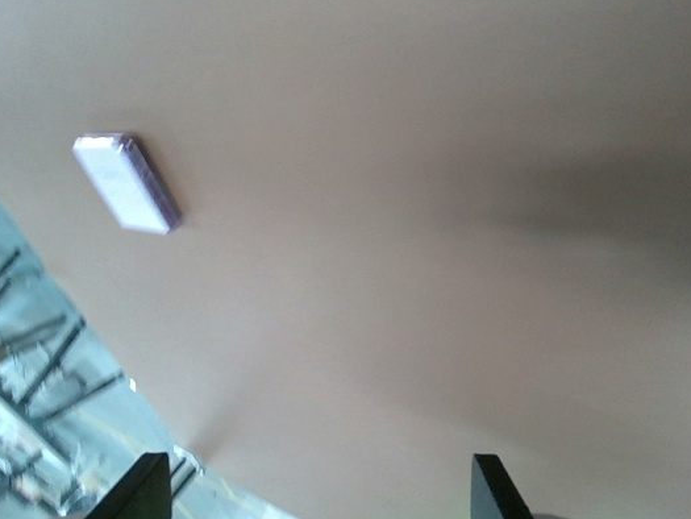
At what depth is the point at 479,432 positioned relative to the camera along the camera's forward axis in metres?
0.426

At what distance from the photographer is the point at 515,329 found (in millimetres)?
330

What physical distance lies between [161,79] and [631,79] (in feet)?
0.940

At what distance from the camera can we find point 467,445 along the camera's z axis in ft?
1.470

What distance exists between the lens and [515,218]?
0.276 meters

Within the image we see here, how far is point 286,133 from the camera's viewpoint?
0.324m

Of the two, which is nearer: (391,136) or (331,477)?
(391,136)

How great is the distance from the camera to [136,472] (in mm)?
135

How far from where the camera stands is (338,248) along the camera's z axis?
367mm

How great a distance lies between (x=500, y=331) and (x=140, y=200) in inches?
12.12

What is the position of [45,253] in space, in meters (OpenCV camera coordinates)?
(-0.403, -0.008, 0.688)

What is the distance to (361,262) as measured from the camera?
14.41 inches

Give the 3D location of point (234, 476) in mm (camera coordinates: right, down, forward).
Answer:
(-207, 406, 945)

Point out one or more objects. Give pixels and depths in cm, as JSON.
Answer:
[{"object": "pale lavender phone", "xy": [124, 182], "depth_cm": 42.6}]

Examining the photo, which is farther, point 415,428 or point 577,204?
point 415,428

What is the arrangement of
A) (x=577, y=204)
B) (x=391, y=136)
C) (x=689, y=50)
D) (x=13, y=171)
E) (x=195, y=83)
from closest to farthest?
(x=689, y=50) → (x=577, y=204) → (x=391, y=136) → (x=195, y=83) → (x=13, y=171)

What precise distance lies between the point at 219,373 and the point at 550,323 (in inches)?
17.66

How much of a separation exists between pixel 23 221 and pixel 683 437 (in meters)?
0.730
